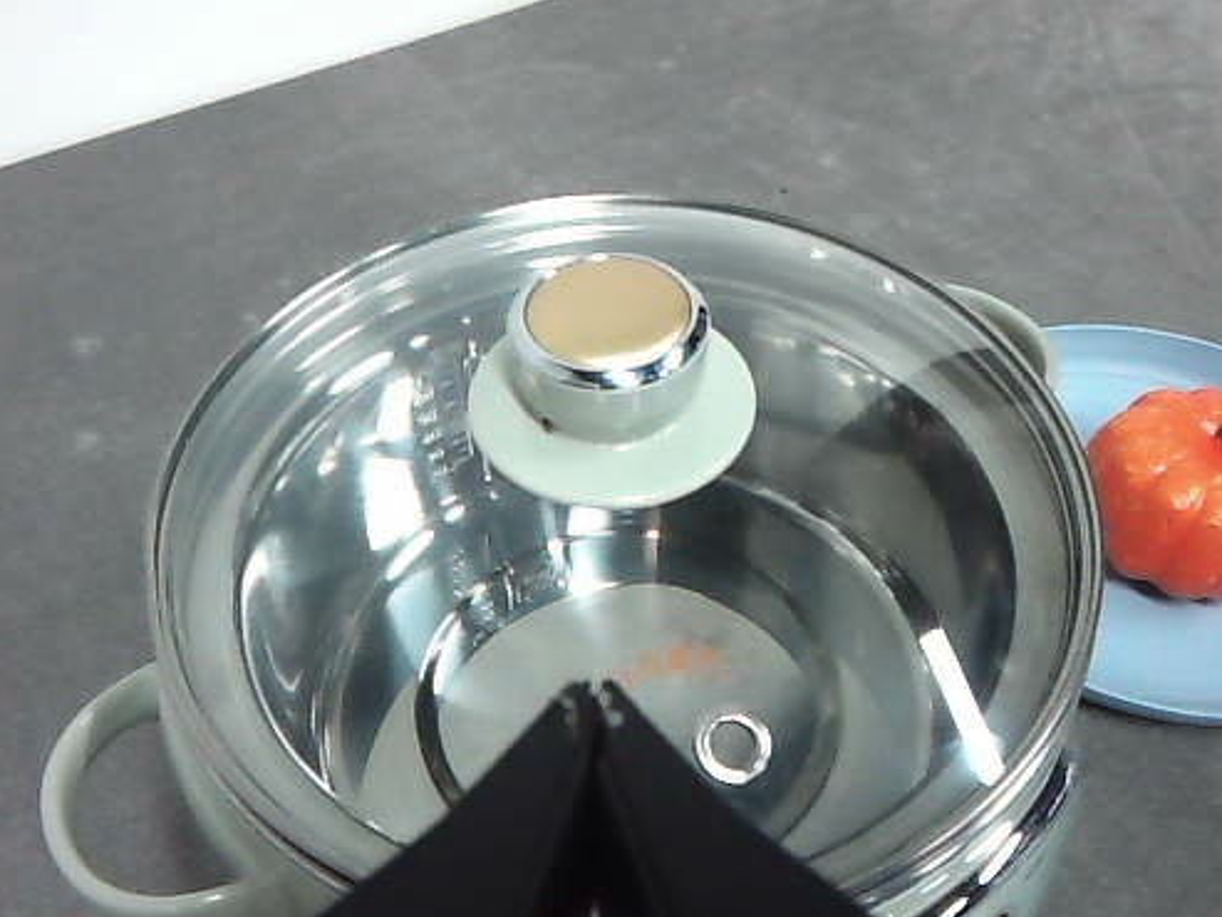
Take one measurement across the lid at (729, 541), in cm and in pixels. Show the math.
Physical size ≈ 23.8 cm
Edge pixels: (155, 531), (1097, 549)
Size in pixels = √((1097 − 155)² + (549 − 531)²) = 942 px
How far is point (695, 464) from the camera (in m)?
0.255
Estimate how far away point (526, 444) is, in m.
0.265
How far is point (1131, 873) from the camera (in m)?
0.361
